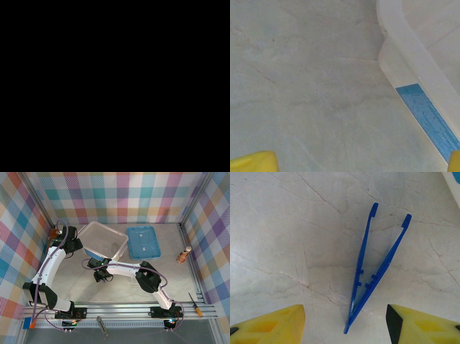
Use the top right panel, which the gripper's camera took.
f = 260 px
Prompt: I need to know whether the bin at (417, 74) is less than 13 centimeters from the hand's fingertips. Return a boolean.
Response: True

